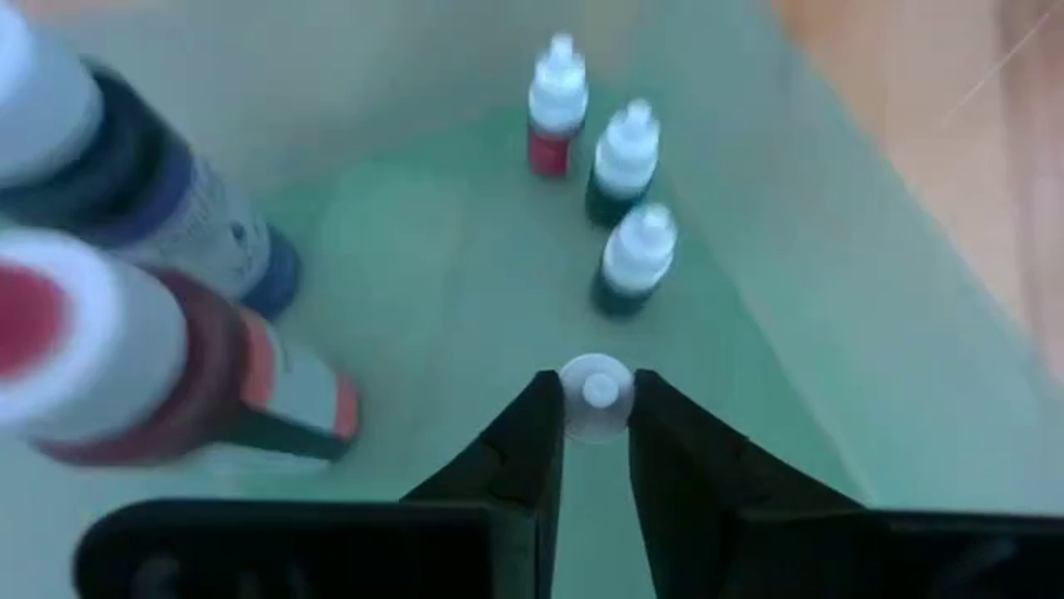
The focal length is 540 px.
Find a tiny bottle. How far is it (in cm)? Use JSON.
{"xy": [625, 148], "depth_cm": 14.6}
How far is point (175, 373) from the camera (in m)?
0.081
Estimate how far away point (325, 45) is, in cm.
20.9
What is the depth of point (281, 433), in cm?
11.4
